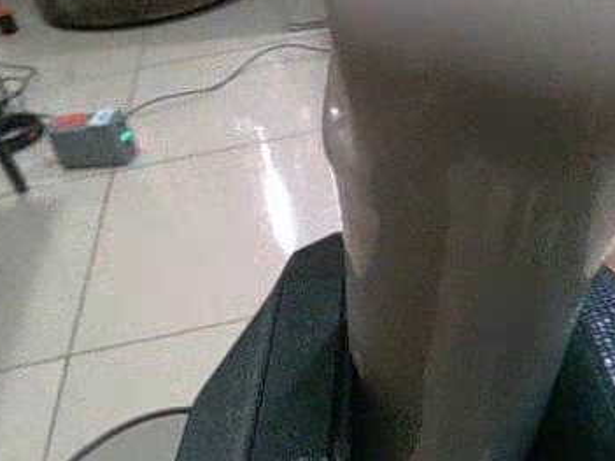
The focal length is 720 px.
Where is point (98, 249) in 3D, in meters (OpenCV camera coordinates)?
(-0.339, 0.030, 1.225)

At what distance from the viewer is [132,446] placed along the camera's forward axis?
67.9 cm

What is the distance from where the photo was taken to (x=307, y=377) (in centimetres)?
6.3

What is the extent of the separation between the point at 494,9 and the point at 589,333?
0.032 m

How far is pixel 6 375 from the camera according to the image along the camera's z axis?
106.2 centimetres

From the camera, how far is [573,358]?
2.52 inches

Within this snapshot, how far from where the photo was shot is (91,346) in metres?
1.073

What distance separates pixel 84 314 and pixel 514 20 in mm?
1130

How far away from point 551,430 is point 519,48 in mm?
35

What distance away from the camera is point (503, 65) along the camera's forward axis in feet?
0.170

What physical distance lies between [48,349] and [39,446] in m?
0.158

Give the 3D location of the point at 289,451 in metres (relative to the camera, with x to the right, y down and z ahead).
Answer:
(-0.001, 0.018, 0.059)

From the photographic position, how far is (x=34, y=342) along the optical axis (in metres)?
1.096

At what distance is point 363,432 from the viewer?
0.071 m

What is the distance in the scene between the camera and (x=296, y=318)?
6.9 centimetres

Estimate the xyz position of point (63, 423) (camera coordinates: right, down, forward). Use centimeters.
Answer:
(-31.4, 25.0, 98.8)
